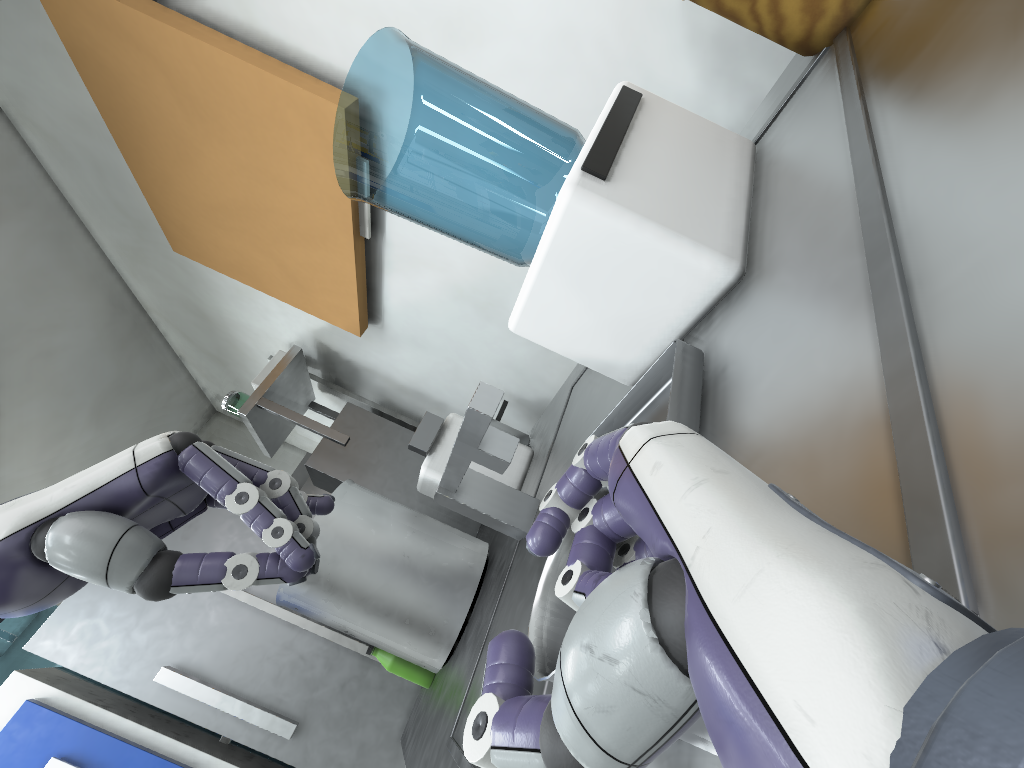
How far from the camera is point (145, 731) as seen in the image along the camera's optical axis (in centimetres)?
136.0

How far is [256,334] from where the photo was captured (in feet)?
7.357

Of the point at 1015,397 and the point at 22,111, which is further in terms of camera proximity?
the point at 22,111

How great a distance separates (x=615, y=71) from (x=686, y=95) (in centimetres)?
14.0

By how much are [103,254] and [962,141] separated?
9.620 feet

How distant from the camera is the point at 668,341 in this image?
1.886 feet

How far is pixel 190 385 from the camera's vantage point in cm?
313.6

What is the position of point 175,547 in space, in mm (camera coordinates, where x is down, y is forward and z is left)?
(575, 1565, 1184)

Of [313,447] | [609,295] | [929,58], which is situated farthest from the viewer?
[313,447]

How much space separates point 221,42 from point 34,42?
0.773 metres

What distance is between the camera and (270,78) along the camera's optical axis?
3.309 ft

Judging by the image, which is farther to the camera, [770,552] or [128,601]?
[128,601]

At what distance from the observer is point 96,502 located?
20.9 centimetres

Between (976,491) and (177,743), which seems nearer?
(976,491)

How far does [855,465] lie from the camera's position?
238 millimetres

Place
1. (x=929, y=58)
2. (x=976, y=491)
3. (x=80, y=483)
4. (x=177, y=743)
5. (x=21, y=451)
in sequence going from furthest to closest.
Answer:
(x=21, y=451)
(x=177, y=743)
(x=929, y=58)
(x=80, y=483)
(x=976, y=491)

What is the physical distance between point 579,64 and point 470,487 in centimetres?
87.1

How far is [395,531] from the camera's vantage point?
125.0cm

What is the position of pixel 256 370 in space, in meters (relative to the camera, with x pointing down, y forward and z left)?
(-0.079, 2.616, 1.502)

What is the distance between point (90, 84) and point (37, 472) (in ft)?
6.960

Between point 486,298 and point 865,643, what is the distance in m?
1.431

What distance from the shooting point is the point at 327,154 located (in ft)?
3.671

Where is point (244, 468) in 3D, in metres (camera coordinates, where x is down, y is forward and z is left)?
(0.047, 0.248, 0.149)
